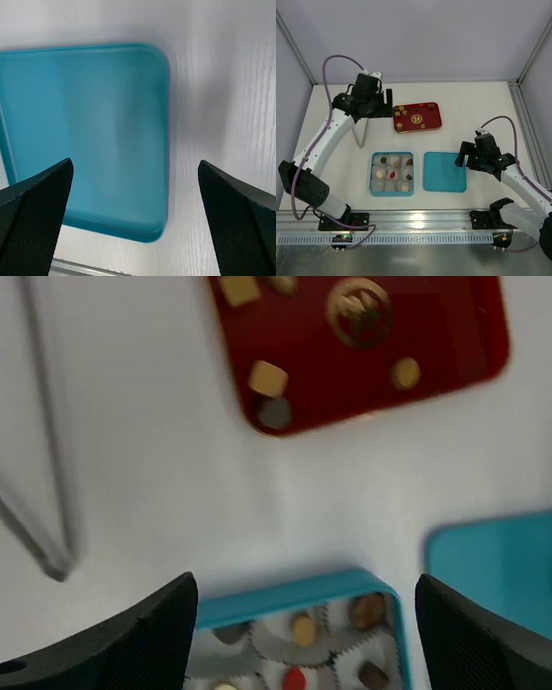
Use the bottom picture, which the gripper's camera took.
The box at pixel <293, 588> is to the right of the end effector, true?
Nope
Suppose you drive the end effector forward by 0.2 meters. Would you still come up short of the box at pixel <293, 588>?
Nope
